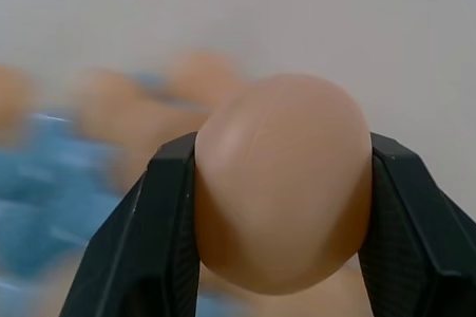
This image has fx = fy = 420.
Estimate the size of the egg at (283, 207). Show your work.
True span ≈ 4.3 cm
Endpoints: (283, 75), (283, 293)
Apparent span = 293 − 75 = 218 px
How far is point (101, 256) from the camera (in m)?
0.062
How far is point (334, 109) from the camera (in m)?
0.082
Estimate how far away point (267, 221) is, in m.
0.073
